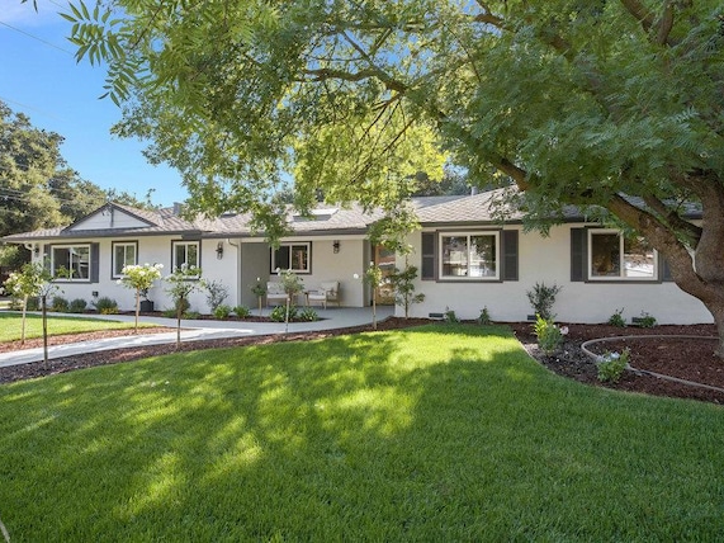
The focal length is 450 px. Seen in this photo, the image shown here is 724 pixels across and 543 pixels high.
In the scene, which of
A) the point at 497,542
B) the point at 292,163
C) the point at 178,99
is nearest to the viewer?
the point at 178,99

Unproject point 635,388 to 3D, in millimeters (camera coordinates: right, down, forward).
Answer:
(3106, 1329, 5035)

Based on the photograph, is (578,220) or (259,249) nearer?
(578,220)

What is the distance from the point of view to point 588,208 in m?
8.18

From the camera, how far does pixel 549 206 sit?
261 inches

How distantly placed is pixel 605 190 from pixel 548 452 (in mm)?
3734

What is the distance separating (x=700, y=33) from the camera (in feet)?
14.3

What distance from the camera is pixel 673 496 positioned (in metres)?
2.69

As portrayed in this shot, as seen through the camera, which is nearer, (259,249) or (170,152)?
(170,152)

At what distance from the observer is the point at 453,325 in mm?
10266

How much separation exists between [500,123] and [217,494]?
14.5ft

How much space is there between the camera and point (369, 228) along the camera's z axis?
10827mm

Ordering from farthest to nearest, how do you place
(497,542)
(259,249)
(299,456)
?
(259,249) > (299,456) > (497,542)

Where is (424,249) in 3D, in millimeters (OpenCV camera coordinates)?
(1677, -597, 12003)

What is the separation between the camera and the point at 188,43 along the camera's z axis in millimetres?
1623

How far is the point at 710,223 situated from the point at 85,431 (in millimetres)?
7668

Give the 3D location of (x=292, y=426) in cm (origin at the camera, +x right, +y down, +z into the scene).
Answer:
(-59, 132, 380)

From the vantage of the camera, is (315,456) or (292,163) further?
(292,163)

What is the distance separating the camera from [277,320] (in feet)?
40.8

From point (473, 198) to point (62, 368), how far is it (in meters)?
11.1

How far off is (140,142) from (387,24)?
5.29 meters

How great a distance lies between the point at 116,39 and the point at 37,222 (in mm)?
35474

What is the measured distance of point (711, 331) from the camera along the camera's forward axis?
888 cm
